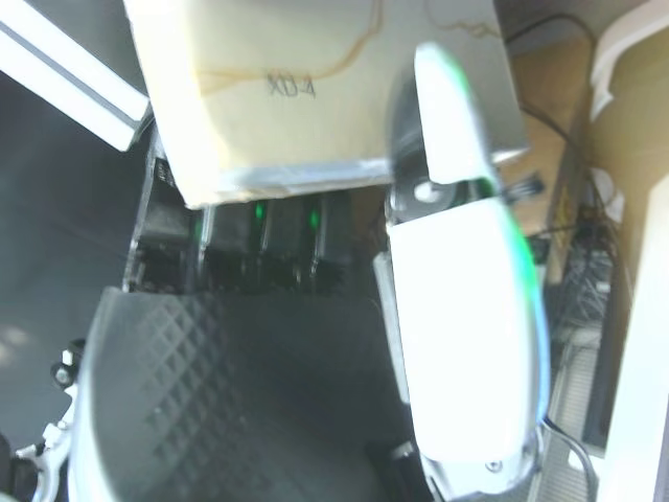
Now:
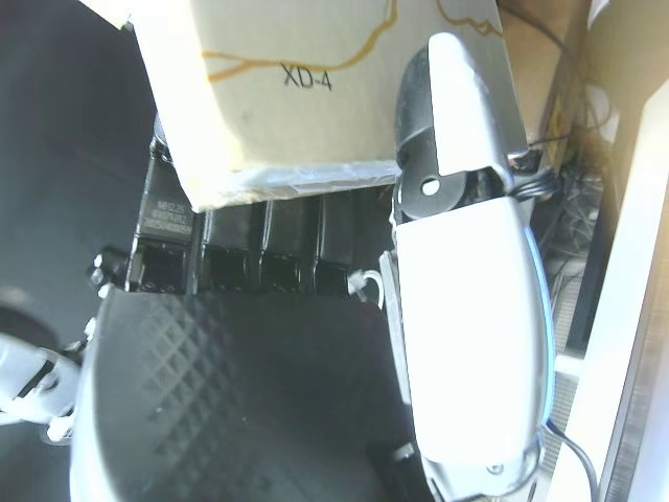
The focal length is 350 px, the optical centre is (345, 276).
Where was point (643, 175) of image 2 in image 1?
[655, 262]
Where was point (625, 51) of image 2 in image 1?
[629, 142]
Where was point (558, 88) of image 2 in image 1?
[564, 177]
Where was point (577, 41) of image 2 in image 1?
[581, 132]
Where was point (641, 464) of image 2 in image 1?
out of view
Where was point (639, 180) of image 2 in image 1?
[651, 267]
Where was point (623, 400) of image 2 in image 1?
out of view
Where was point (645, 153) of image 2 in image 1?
[655, 240]
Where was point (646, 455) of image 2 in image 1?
out of view
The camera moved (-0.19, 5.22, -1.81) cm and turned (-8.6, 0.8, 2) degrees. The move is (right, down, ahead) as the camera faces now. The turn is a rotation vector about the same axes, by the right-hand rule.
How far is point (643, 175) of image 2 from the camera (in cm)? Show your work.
In image 1: (655, 262)
Lens distortion: too large to triangulate
Estimated depth: about 62.3 cm
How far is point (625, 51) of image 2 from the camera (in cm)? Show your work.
In image 1: (629, 142)
Lens distortion: too large to triangulate
Estimated depth: about 61.0 cm
